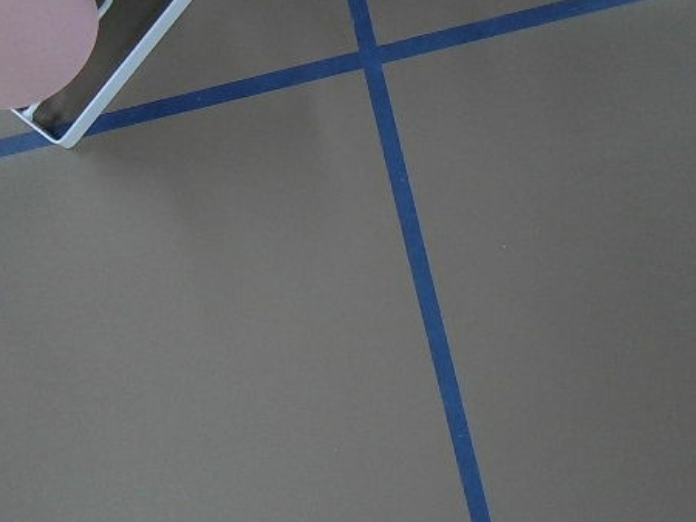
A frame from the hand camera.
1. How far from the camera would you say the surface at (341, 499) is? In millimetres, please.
About 381 mm from the camera.
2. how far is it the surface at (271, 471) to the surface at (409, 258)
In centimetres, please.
Straight line: 14 cm.
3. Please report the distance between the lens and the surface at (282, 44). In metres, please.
The camera is 0.39 m from the surface at (282, 44).
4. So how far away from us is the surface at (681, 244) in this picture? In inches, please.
I'd estimate 15 in.
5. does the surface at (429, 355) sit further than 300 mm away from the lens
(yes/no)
Yes
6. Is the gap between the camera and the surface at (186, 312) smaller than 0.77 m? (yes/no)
Yes
